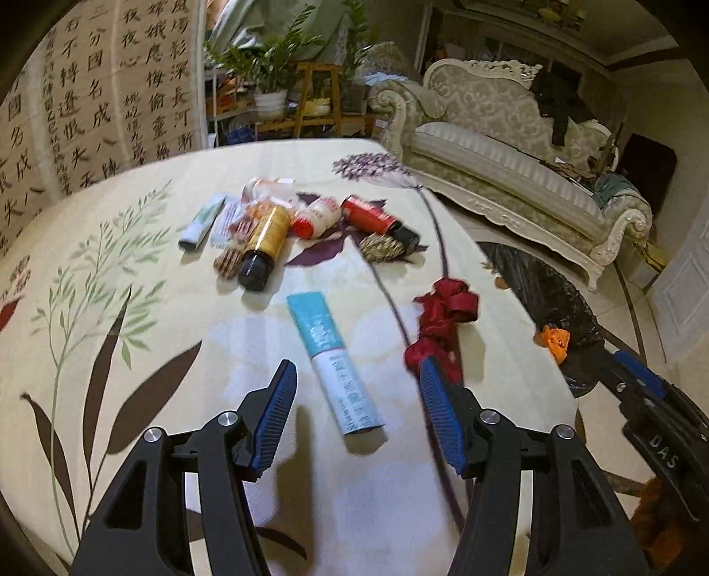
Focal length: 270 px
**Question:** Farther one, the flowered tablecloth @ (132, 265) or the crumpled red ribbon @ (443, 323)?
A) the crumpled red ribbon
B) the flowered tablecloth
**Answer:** B)

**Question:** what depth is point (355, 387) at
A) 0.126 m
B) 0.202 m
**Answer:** A)

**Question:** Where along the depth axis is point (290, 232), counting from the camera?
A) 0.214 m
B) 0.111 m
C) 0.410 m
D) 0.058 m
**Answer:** A)

